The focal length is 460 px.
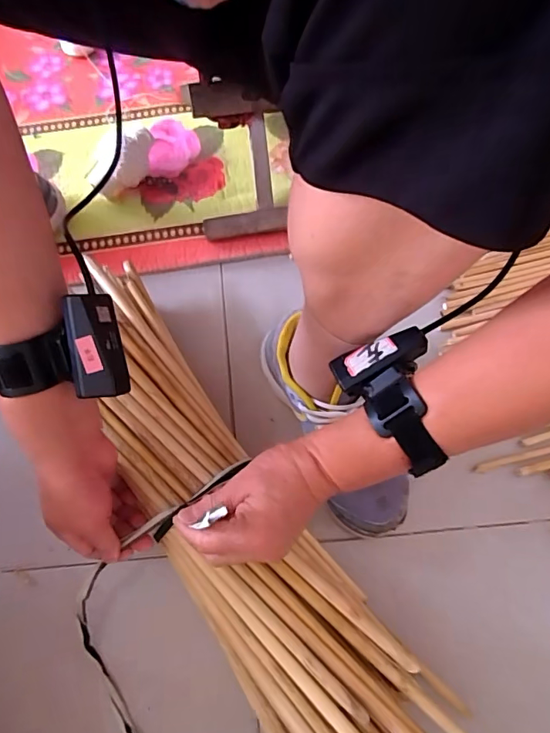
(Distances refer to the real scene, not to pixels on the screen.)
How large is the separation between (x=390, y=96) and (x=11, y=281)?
9.42 inches

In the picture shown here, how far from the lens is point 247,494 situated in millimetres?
325

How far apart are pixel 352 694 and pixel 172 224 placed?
0.569 meters

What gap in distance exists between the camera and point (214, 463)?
1.361 feet

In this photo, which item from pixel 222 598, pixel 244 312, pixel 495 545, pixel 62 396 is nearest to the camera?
pixel 62 396

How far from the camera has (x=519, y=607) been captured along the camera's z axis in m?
0.464

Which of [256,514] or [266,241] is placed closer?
[256,514]

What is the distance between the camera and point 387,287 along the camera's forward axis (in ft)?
0.918

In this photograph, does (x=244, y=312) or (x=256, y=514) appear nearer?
(x=256, y=514)

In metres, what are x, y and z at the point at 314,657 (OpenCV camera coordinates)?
(0.030, 0.223, 0.335)

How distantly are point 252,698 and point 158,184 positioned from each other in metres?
0.625

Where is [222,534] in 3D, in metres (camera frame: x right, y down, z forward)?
(-0.037, 0.119, 0.314)

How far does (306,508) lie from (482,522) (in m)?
0.263

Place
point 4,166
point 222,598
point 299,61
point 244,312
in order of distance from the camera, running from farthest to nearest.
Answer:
point 244,312, point 222,598, point 4,166, point 299,61

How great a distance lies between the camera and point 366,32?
15.8cm

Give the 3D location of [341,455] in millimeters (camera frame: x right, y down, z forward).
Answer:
(47, 64, 324)

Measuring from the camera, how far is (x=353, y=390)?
0.350m

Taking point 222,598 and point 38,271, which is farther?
point 222,598

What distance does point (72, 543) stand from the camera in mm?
373

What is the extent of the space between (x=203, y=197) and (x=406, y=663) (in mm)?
588

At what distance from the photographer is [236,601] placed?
0.365 meters

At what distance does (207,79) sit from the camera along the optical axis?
0.479m

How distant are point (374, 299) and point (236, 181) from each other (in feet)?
1.405
